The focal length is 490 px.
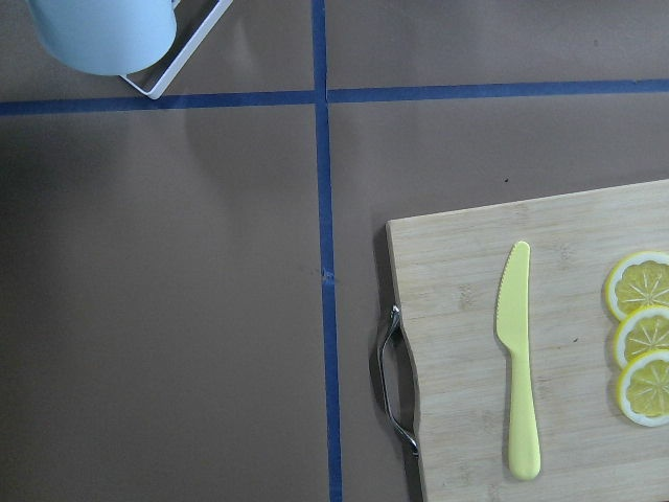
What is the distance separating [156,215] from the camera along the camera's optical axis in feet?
1.181

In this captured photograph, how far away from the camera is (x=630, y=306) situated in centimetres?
34.9

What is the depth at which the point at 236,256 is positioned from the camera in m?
0.362

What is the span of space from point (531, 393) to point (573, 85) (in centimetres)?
22.9

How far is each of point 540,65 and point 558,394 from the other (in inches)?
9.55

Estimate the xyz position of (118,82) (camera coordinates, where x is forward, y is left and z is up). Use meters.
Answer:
(0.356, 0.159, 0.126)

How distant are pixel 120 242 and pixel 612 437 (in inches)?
15.39

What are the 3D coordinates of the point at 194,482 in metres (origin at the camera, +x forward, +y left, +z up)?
(0.367, 0.106, -0.173)

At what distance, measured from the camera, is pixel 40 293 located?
361 mm

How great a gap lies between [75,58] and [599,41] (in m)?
0.352

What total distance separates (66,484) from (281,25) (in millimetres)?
379

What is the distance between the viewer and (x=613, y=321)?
352mm

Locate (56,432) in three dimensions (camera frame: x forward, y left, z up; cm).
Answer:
(36.5, 20.9, -13.4)

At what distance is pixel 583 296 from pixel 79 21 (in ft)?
1.168

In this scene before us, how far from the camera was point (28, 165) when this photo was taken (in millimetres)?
357

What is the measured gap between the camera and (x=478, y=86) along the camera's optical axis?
359mm

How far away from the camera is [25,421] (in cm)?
36.4

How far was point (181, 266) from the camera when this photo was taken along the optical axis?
36.2cm
